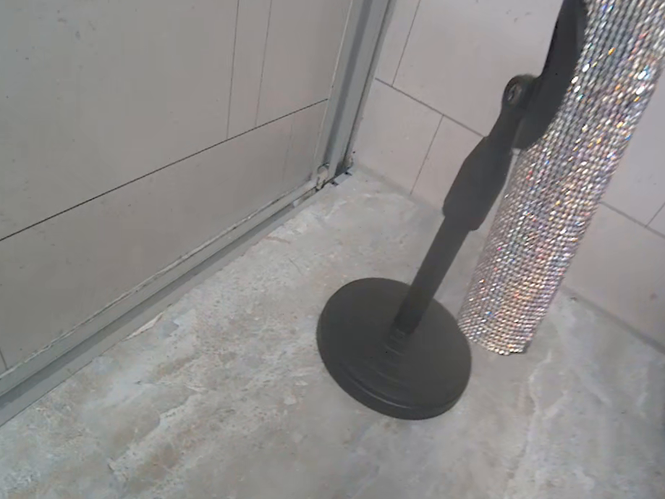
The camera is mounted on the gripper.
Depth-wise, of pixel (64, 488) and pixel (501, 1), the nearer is pixel (64, 488).
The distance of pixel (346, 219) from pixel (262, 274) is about 11.5cm.
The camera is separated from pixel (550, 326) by 40.0cm.
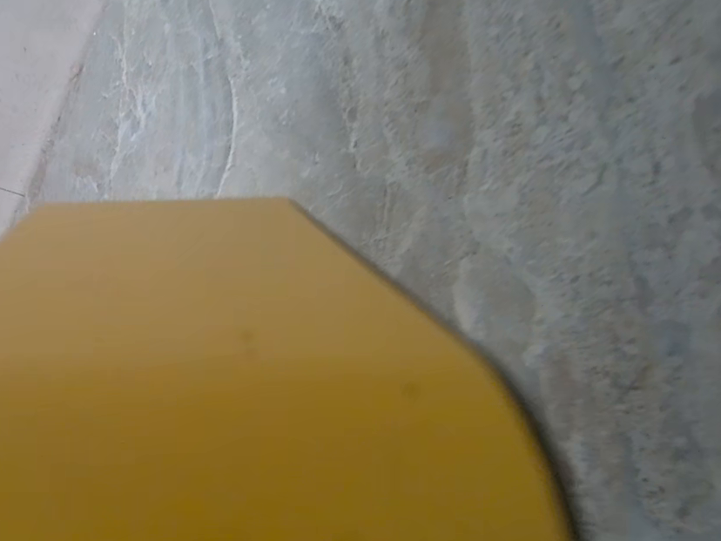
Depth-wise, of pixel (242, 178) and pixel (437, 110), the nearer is pixel (437, 110).
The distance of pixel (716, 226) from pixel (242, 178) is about 15.2cm.
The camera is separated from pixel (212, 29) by 27.0cm.
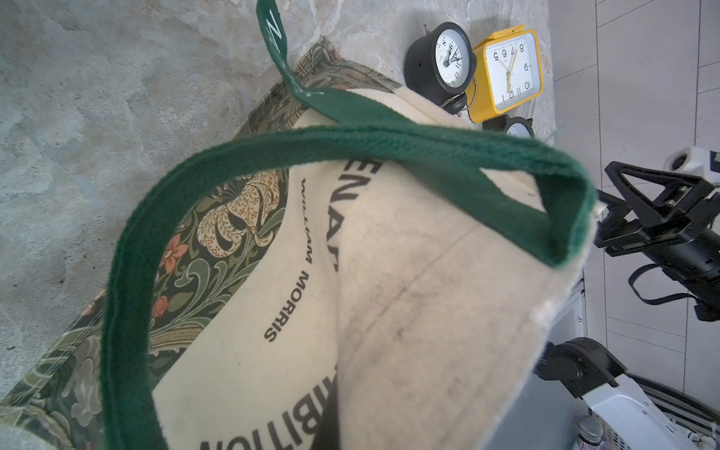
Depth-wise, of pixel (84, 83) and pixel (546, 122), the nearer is pixel (84, 83).
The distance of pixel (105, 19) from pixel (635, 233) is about 62.3cm.
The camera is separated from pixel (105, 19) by 21.2cm.
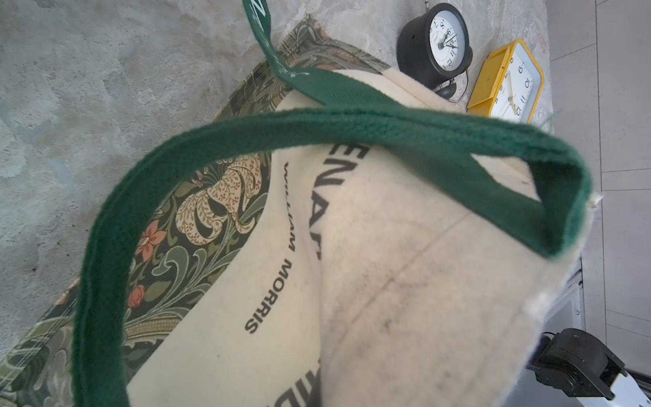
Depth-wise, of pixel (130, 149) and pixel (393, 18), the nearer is pixel (130, 149).
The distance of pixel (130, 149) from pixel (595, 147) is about 84.3cm.
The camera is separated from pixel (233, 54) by 28.1cm.
